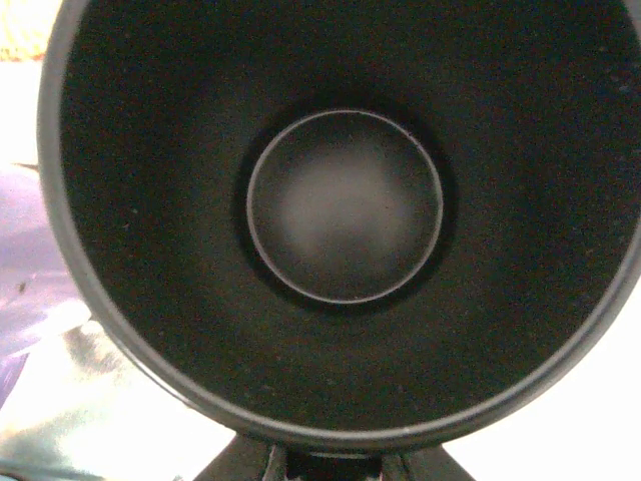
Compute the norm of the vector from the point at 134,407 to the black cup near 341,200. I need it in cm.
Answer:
~16.6 centimetres
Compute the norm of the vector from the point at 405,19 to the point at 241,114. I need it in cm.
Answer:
~4.6 centimetres
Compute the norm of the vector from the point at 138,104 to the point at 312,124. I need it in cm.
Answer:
~6.6 centimetres
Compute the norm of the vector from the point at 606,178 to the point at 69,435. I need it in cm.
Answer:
~25.8 centimetres
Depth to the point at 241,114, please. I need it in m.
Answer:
Looks like 0.103 metres.
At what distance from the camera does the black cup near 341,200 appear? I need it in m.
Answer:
0.126 metres.
